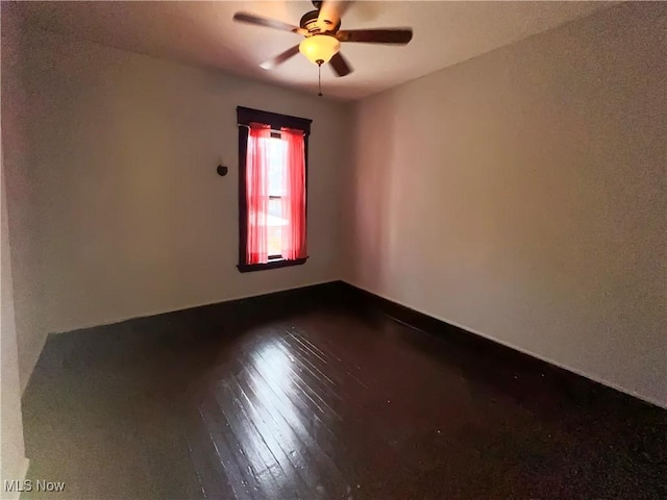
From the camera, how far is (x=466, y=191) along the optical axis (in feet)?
9.74

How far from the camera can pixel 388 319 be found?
368cm

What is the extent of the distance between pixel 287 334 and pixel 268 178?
1.76m

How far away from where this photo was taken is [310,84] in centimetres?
357

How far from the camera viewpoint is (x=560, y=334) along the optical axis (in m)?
2.42

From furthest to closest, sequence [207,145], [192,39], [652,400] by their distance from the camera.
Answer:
[207,145]
[192,39]
[652,400]

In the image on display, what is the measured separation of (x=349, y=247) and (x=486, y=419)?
8.93ft

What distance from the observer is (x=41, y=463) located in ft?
5.25

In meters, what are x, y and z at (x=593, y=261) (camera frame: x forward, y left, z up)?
(2.21, -1.79, -0.08)

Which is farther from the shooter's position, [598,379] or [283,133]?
[283,133]

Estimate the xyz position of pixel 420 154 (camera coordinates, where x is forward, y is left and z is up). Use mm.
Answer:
(3348, -907, 994)

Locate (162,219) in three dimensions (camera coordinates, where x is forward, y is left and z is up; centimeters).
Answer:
(313, 167, 30)

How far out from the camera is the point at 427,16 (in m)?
2.18

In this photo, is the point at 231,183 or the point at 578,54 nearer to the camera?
the point at 578,54

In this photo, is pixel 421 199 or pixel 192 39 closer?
pixel 192 39

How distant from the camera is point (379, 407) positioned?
212cm

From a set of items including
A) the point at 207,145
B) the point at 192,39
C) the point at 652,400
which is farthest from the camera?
the point at 207,145

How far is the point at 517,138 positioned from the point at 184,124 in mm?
2993

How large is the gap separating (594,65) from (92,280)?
13.8 feet

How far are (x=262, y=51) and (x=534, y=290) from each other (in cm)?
300

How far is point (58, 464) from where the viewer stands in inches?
63.0

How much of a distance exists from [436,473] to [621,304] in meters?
1.65

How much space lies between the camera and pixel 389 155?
12.2ft
